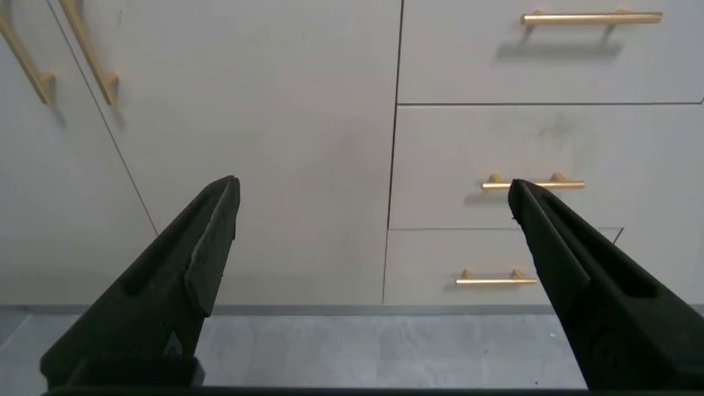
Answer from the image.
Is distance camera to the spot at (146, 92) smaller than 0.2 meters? no
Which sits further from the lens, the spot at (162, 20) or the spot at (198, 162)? the spot at (198, 162)
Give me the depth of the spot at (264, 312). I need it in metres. about 0.833 meters
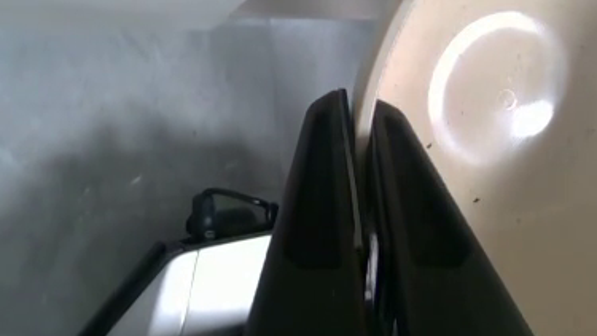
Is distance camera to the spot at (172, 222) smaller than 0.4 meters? no
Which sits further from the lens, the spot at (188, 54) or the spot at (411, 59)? the spot at (188, 54)
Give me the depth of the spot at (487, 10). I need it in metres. about 0.173 meters
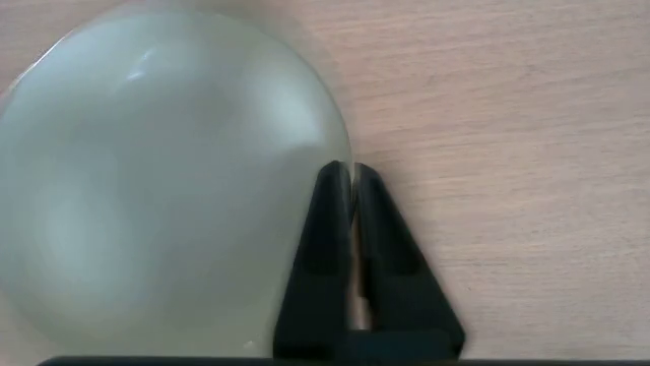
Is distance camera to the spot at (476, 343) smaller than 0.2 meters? yes
